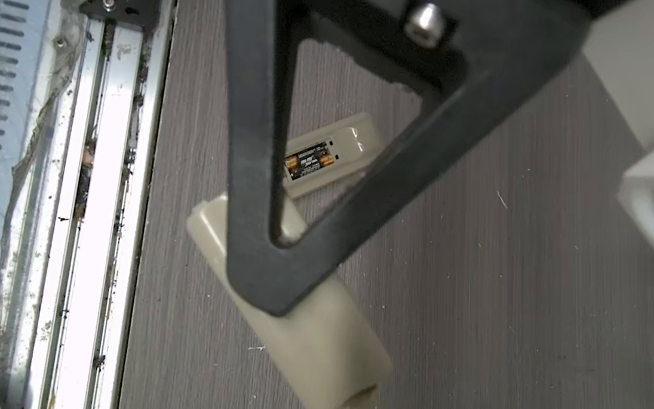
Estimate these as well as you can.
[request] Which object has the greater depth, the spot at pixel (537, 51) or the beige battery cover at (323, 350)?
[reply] the beige battery cover at (323, 350)
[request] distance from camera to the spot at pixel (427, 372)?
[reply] 404 millimeters
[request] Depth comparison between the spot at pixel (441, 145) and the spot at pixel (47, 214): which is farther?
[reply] the spot at pixel (47, 214)
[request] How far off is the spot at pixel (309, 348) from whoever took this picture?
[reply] 93 millimeters
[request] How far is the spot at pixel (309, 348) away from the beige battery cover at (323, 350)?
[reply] 3 millimeters
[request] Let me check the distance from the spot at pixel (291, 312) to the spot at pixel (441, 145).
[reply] 48 millimeters
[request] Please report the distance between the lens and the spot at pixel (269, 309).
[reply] 90 millimeters
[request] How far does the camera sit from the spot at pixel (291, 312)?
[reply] 92 millimeters
